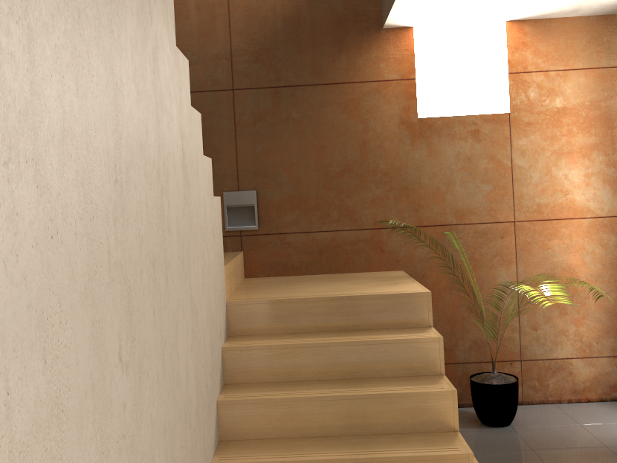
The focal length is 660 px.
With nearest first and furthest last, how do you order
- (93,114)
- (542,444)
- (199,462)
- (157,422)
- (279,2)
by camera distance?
(93,114) → (157,422) → (199,462) → (542,444) → (279,2)

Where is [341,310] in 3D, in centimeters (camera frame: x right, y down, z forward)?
(17, 40, 340)

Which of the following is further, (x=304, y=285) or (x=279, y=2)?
(x=279, y=2)

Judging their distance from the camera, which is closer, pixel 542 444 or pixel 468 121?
pixel 542 444

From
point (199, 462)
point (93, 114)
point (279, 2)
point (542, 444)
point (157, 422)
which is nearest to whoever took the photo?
point (93, 114)

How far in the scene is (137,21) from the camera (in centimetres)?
179

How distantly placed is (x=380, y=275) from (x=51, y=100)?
3222mm

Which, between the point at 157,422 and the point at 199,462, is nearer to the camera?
the point at 157,422

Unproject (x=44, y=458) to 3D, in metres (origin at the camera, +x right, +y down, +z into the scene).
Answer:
(-0.42, 0.37, 1.06)

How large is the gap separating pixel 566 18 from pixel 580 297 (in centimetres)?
182

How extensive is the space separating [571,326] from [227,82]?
2.78 m

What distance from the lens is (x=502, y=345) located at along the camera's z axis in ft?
14.5

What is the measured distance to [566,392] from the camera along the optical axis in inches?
175

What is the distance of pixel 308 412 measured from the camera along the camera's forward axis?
2915 mm

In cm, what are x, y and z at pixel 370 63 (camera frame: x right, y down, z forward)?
(41, -111, 433)

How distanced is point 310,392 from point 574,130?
2.61m

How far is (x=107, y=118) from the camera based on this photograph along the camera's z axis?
147cm

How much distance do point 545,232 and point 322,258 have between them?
147 centimetres

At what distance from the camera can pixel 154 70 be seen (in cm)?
197

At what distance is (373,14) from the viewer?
431 cm

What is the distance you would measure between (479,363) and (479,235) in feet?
2.75

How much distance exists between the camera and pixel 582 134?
435cm

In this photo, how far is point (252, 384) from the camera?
3.14 m
